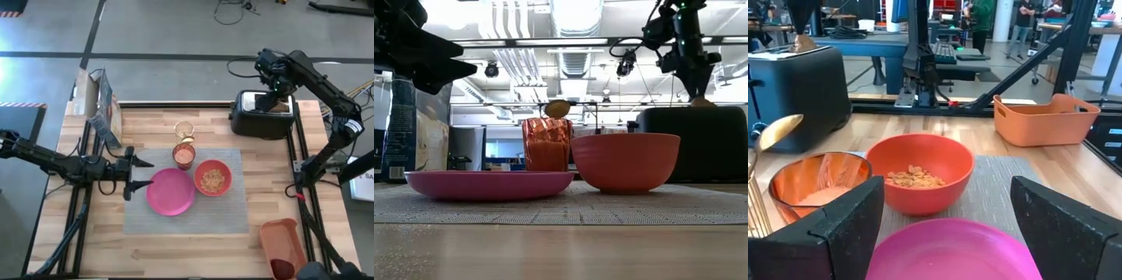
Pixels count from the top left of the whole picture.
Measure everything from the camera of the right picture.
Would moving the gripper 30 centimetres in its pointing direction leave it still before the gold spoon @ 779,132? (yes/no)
No
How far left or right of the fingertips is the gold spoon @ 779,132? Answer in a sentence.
It comes to 13.8 centimetres left.
